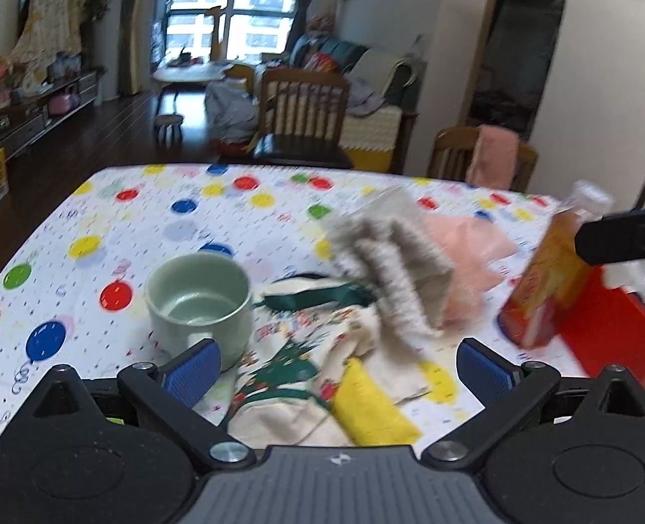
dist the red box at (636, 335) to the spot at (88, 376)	1.7ft.
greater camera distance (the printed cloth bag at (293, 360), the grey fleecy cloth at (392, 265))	The grey fleecy cloth.
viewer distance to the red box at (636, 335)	0.9ft.
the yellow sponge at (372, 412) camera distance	0.9ft.
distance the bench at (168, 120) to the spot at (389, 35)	6.2ft.
